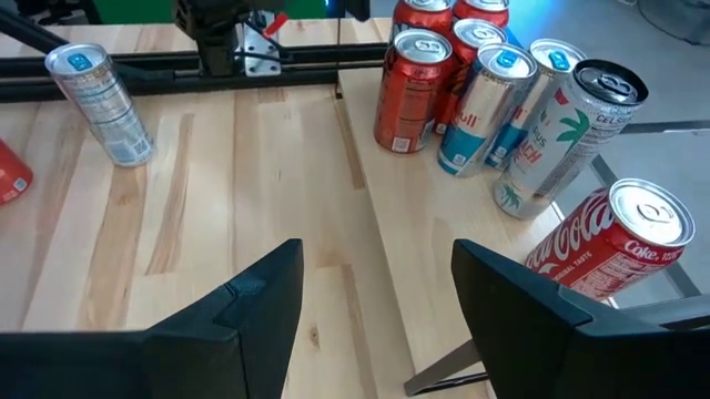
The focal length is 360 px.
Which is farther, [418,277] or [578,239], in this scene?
[418,277]

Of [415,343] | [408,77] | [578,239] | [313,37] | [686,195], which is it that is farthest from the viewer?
[686,195]

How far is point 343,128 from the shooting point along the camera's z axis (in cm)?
50.0

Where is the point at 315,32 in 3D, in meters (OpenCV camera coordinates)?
(-0.065, -0.289, 0.634)

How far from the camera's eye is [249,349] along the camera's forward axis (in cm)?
6.2

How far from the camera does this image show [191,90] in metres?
0.517

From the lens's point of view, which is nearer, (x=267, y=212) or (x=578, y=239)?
(x=578, y=239)

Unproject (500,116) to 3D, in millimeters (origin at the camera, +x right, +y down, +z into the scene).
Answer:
(137, -73, 331)

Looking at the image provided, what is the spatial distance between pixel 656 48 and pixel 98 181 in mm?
3076

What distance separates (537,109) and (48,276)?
0.500 metres

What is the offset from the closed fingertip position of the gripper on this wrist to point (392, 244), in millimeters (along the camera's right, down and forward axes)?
(28, 28, 240)

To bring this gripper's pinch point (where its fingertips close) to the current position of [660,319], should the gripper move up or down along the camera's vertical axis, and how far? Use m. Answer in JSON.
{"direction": "down", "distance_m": 0.043}

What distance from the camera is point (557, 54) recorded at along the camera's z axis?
32.0cm

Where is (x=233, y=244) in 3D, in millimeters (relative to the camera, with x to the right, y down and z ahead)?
(-128, 52, 386)

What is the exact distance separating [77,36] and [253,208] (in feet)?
1.524

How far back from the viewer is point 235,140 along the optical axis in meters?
0.473

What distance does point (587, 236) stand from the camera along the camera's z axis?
25.0 centimetres

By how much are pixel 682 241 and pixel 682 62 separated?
2.845 metres

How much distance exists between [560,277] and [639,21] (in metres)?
3.138

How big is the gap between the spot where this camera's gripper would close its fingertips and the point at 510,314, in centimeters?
4.1

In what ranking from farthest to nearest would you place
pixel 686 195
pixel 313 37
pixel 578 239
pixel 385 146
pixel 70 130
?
pixel 686 195 > pixel 313 37 > pixel 70 130 > pixel 385 146 > pixel 578 239

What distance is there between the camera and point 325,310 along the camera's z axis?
352 millimetres

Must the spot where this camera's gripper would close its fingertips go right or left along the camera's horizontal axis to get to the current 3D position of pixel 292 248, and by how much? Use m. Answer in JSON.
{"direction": "left", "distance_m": 0.027}

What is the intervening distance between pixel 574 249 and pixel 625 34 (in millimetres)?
2899

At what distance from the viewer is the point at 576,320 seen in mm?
60

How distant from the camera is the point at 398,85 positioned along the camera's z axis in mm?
340

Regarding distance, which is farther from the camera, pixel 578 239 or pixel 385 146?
pixel 385 146
